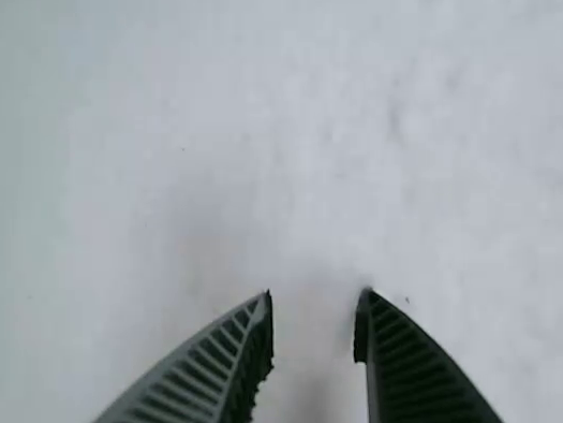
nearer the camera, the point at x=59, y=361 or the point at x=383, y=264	The point at x=383, y=264.
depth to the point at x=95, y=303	7 inches.
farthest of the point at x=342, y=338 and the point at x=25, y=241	The point at x=25, y=241.
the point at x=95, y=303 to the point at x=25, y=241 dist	2 inches.
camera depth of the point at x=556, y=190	5 inches.
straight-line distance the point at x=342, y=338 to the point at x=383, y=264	1 inch.
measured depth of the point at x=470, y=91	6 inches.
